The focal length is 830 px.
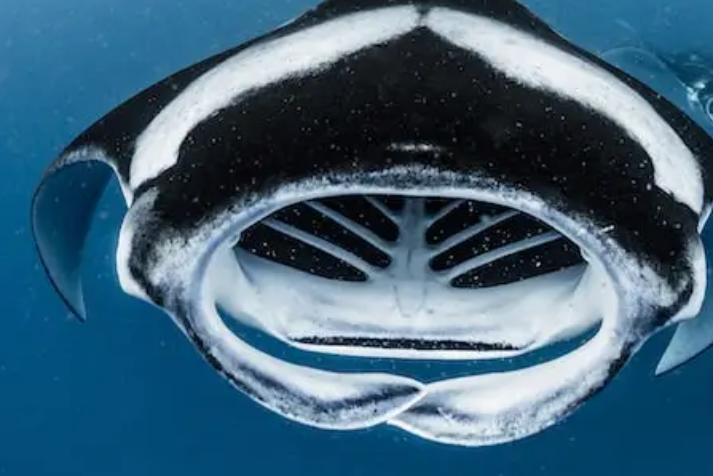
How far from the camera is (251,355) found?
251cm

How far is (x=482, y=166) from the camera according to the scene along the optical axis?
1.95 metres

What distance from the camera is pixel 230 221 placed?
6.87ft

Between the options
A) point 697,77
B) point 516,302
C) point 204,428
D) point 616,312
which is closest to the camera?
point 616,312

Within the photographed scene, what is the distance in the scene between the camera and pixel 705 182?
2.53 m

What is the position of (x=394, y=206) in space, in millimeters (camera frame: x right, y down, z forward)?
(159, -130, 3422)

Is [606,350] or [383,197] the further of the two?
[383,197]

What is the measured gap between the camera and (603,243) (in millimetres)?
2030

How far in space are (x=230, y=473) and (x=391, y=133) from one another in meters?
4.93

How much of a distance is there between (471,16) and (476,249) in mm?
1105

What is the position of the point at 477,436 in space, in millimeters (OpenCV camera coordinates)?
(371, 601, 2571)

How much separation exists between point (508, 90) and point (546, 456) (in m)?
4.59

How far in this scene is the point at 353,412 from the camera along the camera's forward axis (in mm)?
2563

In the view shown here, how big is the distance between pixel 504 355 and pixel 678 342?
116cm

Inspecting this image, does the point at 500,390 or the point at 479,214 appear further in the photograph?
the point at 479,214

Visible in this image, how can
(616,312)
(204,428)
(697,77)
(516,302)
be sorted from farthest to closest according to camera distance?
(697,77) > (204,428) > (516,302) > (616,312)

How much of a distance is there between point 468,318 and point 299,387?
0.76 m

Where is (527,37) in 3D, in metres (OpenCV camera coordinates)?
(0.53, -0.62, 2.52)

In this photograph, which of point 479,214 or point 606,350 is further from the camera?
point 479,214

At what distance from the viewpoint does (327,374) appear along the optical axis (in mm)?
2587

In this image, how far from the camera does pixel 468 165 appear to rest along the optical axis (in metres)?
1.95

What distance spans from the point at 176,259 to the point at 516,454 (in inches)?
182

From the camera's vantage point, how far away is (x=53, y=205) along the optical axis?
3575 millimetres
